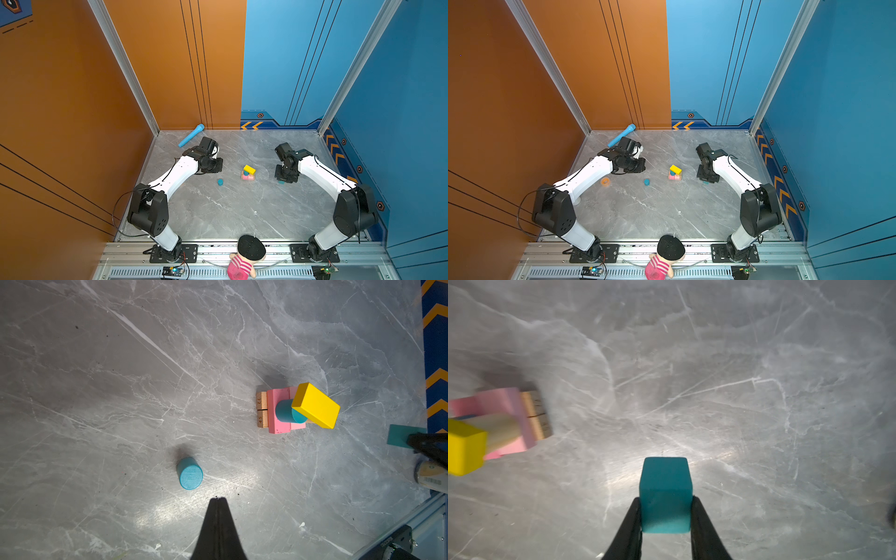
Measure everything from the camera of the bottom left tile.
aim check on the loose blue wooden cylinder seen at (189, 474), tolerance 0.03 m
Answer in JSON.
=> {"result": false}
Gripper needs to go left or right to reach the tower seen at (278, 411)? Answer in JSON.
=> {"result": "right"}
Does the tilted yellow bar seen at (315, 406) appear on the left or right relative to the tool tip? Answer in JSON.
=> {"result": "right"}
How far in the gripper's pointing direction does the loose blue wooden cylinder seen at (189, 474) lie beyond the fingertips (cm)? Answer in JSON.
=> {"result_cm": 7.6}
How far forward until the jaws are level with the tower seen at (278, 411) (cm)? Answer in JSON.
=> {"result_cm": 13.5}
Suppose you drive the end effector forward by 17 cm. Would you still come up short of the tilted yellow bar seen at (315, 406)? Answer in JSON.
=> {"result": false}
